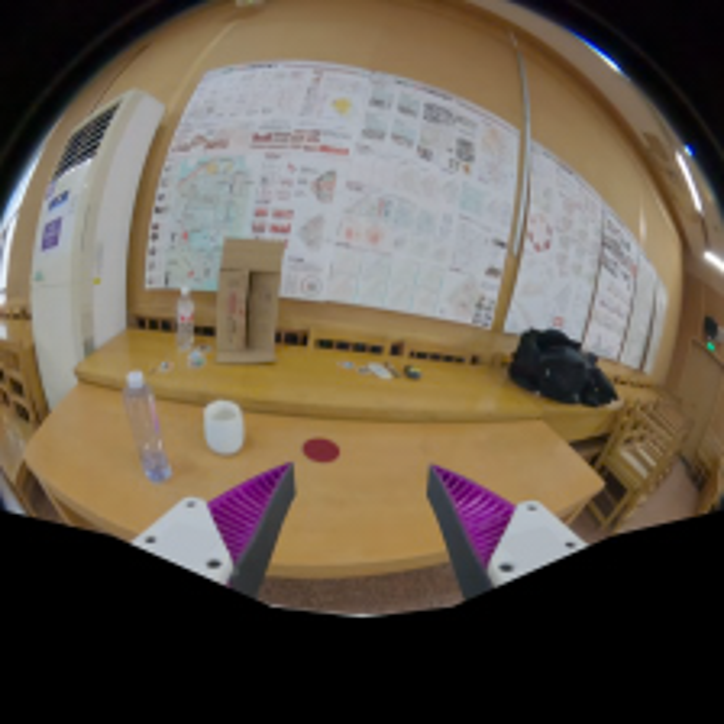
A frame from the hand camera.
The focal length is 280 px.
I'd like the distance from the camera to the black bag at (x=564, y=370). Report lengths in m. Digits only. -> 1.039
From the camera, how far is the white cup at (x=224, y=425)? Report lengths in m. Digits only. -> 0.528
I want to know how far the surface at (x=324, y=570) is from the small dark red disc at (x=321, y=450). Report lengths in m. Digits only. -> 0.313
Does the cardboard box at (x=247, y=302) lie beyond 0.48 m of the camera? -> yes
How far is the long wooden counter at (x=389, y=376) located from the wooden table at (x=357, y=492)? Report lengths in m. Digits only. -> 0.537
